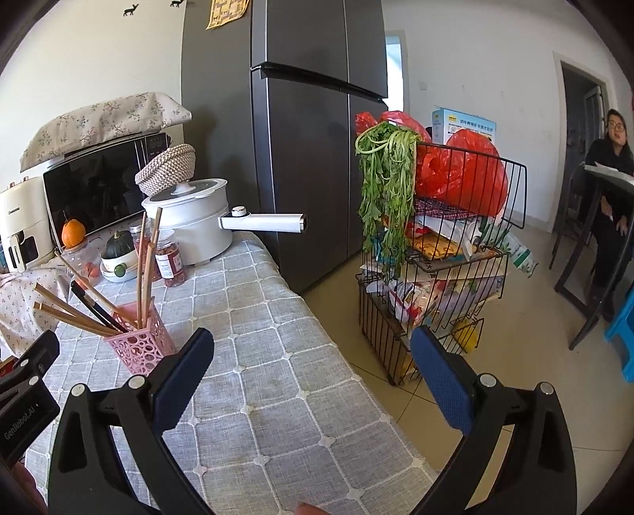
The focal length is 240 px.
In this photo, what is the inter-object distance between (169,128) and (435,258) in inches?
45.74

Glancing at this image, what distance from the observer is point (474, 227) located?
0.355 m

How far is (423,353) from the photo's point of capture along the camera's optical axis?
97 mm

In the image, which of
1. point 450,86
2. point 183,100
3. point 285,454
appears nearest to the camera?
point 285,454

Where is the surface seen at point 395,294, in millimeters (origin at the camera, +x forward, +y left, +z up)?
(491, -174, -69)

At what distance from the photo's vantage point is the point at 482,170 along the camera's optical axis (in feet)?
0.971

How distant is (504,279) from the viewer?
0.440m

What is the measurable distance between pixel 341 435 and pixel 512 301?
106.6cm

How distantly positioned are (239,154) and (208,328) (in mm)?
560

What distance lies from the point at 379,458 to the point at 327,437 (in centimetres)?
6.3

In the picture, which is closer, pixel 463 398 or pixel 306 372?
pixel 463 398

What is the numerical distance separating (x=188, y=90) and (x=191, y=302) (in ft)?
3.068

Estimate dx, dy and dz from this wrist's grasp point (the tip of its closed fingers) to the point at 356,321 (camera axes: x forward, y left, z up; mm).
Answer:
(705, -152, -172)

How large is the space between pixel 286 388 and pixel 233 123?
0.751 meters

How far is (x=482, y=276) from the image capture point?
17.12 inches

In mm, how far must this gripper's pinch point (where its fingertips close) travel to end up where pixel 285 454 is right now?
185

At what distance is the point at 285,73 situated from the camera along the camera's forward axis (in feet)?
1.842

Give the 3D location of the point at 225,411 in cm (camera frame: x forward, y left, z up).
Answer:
(24.9, 10.9, -18.6)

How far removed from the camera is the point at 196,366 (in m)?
0.089

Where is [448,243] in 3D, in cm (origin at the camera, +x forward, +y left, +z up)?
(39.2, -24.6, 3.4)

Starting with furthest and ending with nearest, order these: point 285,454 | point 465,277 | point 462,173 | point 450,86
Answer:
point 450,86 → point 465,277 → point 462,173 → point 285,454

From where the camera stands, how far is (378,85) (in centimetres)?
93.4

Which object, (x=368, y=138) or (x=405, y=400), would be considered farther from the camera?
(x=405, y=400)

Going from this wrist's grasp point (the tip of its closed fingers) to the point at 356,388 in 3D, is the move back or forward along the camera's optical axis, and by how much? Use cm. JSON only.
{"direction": "forward", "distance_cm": 14.6}

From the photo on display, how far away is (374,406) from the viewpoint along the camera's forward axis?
0.249 meters

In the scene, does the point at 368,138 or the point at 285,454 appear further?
the point at 368,138

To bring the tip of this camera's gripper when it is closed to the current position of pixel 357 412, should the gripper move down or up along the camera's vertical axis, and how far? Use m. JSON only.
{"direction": "down", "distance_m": 0.140}
